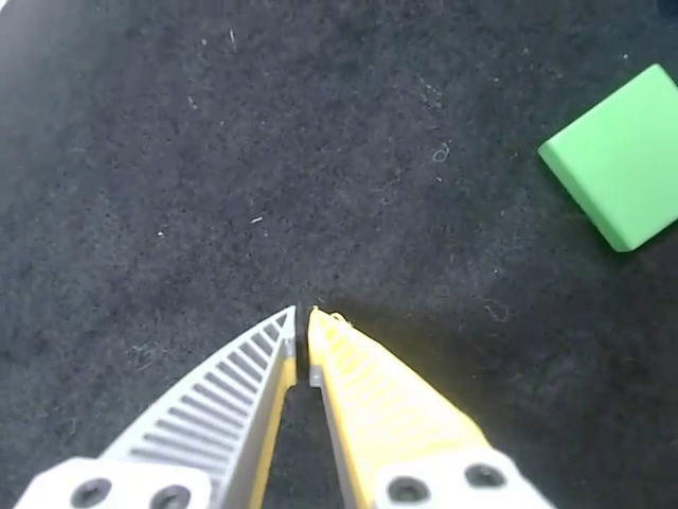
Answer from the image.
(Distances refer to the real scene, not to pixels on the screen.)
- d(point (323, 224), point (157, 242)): 0.05 meters
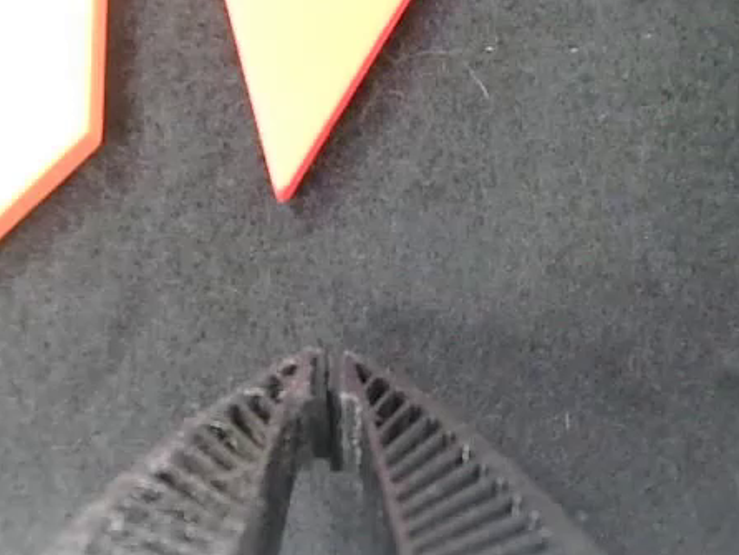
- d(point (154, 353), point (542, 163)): 0.08 meters
